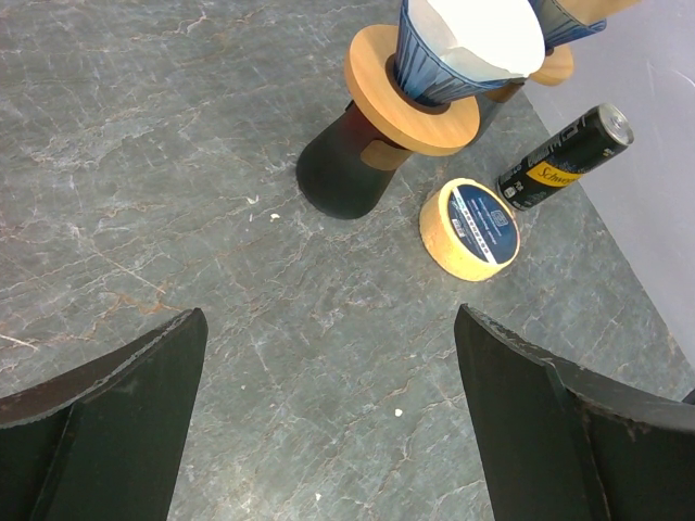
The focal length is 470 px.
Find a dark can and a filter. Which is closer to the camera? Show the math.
Dark can: pixel (595, 136), depth ≈ 47.9 cm
Filter: pixel (455, 64), depth ≈ 29.3 cm
Compare the depths: 29.3 < 47.9
Answer: filter
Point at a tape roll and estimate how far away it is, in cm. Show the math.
Pixel: (468, 227)
Edge pixels: (433, 195), (504, 266)
Size in the image = √((504 − 433)² + (266 − 195)²) = 100 px
Actual size ≈ 10.3 cm
Distance from the camera = focal length × actual size / size in the image = 470 × 10.3 / 100 = 48.4 cm
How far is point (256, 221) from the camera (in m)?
0.42
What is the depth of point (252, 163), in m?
0.44
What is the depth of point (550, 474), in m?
0.09
